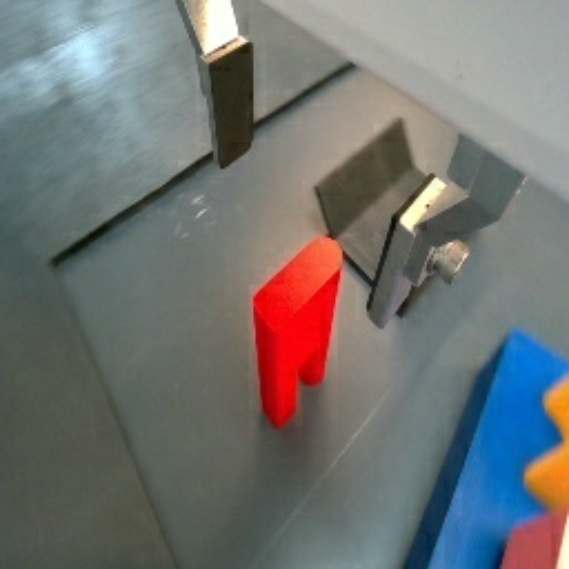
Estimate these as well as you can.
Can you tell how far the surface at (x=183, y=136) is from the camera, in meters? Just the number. 0.351
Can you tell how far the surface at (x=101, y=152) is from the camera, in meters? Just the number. 0.318
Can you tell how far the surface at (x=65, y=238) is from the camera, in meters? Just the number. 0.307
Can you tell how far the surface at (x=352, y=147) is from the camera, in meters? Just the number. 0.382
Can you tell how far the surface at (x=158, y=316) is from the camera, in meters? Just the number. 0.286
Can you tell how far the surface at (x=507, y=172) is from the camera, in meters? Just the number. 0.081
